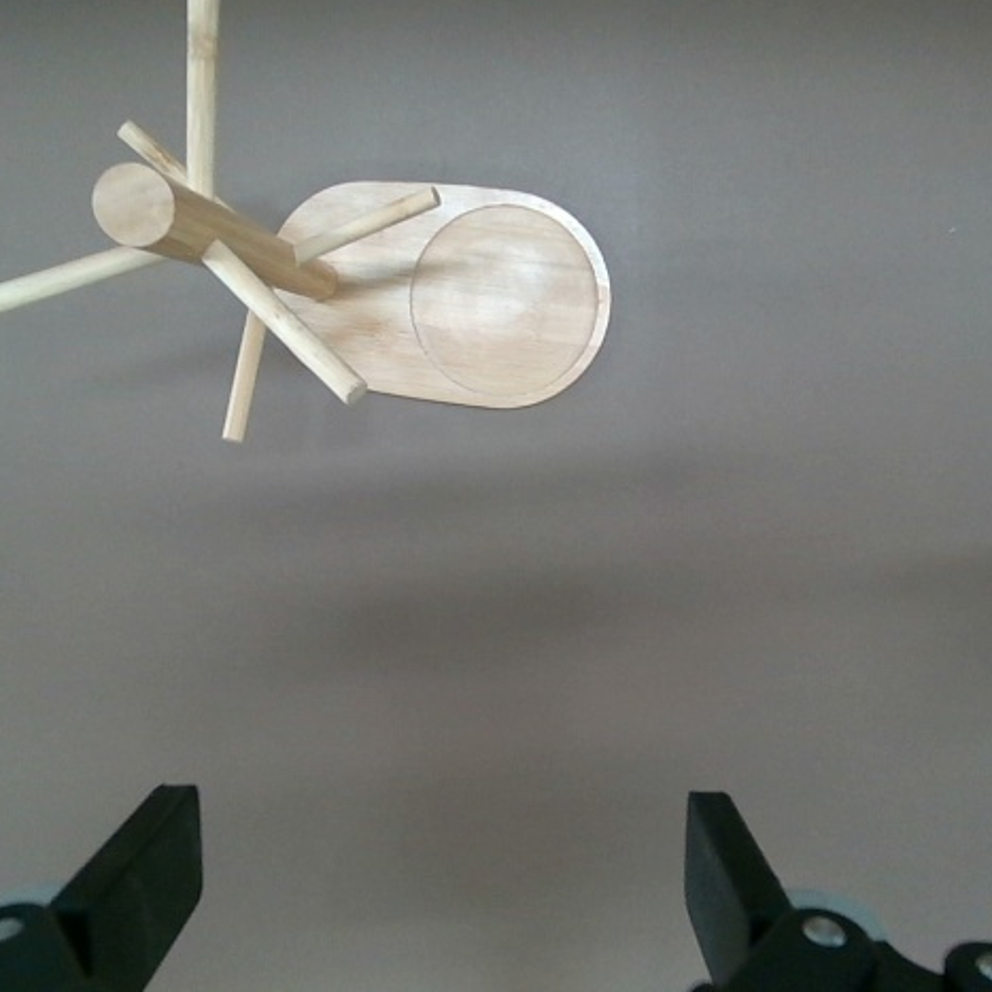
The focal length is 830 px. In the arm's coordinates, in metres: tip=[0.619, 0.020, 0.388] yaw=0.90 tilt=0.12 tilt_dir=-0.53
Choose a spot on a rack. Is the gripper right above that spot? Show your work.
Rack: at (504, 292)
Going straight down, the gripper lands at: (474, 463)
Offset right in the image ~ 0.021 m
Offset up in the image ~ 0.111 m
Image right, in the arm's axes = (cos(yaw), sin(yaw)) = (cos(0.90), sin(0.90)) = (0.622, 0.783)
Image up, in the arm's axes = (-sin(yaw), cos(yaw)) = (-0.783, 0.622)
Move = offset right * image right + offset up * image up = 0.021 * (0.622, 0.783) + 0.111 * (-0.783, 0.622) = (-0.074, 0.085) m
Goal = tip + move = (0.619, 0.020) + (-0.074, 0.085) = (0.545, 0.105) m
Length of the move = sqrt((-0.074)**2 + 0.085**2) = 0.113 m
Lined up (within 0.02 m)? 0.113 >= 0.02, so no
